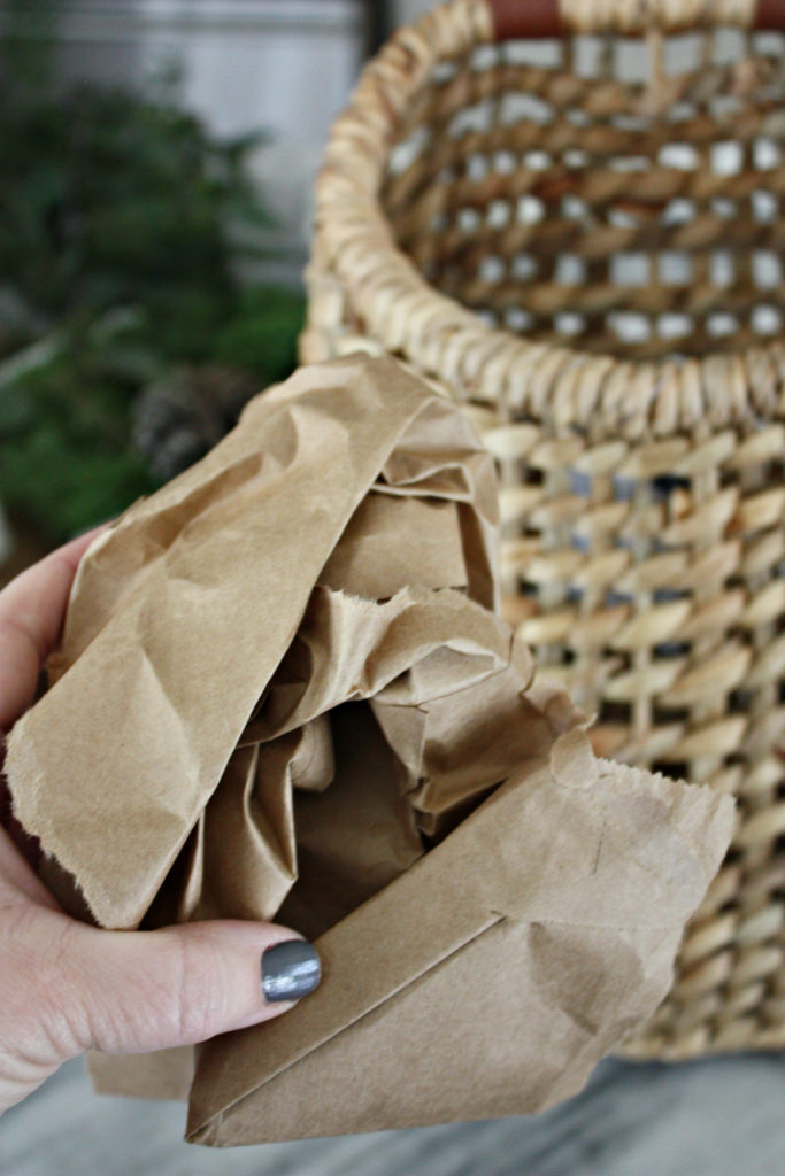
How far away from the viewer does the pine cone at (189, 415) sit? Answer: 79.1 centimeters
